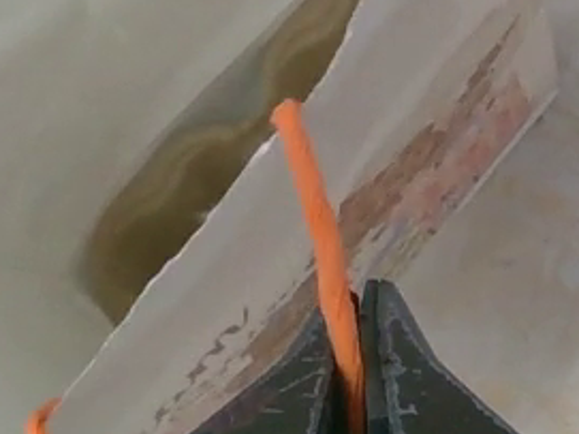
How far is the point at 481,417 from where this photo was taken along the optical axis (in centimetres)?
9.2

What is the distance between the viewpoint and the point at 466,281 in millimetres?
416

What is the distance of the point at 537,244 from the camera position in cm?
40.6

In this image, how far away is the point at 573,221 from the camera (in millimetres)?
401

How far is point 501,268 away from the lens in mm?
411

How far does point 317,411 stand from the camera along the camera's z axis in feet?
0.310

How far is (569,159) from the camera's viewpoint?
0.407 m
